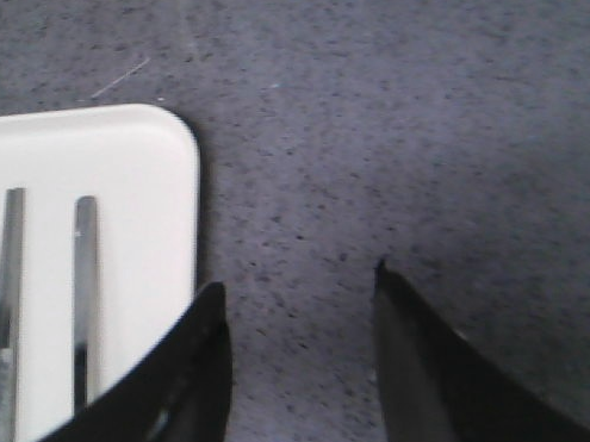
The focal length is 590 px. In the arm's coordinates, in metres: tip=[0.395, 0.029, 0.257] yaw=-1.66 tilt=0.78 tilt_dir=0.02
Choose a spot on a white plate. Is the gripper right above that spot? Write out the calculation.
White plate: at (129, 155)
Spot straight below the gripper: (341, 374)
Offset right in the picture ≈ -0.099 m
Offset up in the picture ≈ 0.103 m
Picture right, in the arm's axes = (cos(yaw), sin(yaw)) = (cos(-1.66), sin(-1.66)) = (-0.089, -0.996)
Picture up, in the arm's axes = (-sin(yaw), cos(yaw)) = (0.996, -0.089)
Move = offset right × picture right + offset up × picture up = -0.099 × (-0.089, -0.996) + 0.103 × (0.996, -0.089) = (0.111, 0.089) m
New position = tip + move = (0.395, 0.029) + (0.111, 0.089) = (0.506, 0.118) m
Length of the move = √(0.111² + 0.089²) = 0.142 m
Lined up (within 0.02 m)? 0.142 ≥ 0.02, so no
